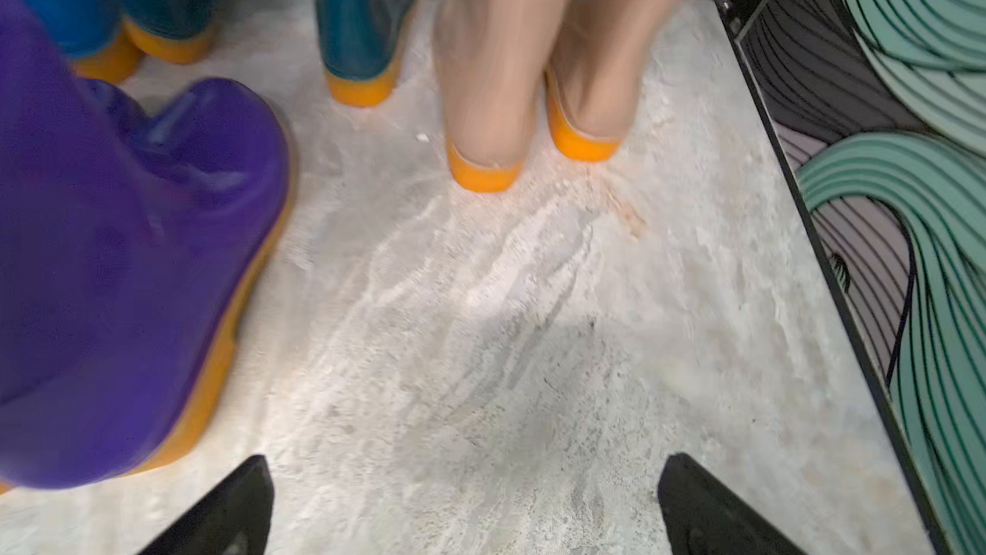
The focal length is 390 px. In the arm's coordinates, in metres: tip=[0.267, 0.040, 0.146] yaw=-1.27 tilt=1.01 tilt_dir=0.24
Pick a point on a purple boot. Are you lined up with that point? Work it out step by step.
Purple boot: pixel (86, 226)
Going straight down, the gripper lands at: (434, 496)
Error right in the picture ≈ -0.132 m
Error up in the picture ≈ 0.072 m
Picture right, in the arm's axes = (cos(yaw), sin(yaw)) = (cos(-1.27), sin(-1.27)) = (0.296, -0.955)
Picture up, in the arm's axes = (-sin(yaw), cos(yaw)) = (0.955, 0.296)
Move = error right * picture right + error up * picture up = -0.132 * (0.296, -0.955) + 0.072 * (0.955, 0.296) = (0.030, 0.147) m
Goal = tip + move = (0.267, 0.040) + (0.030, 0.147) = (0.297, 0.187) m
Distance to move = sqrt(0.030^2 + 0.147^2) = 0.150 m
Lined up (within 0.02 m)? 0.150 >= 0.02, so no
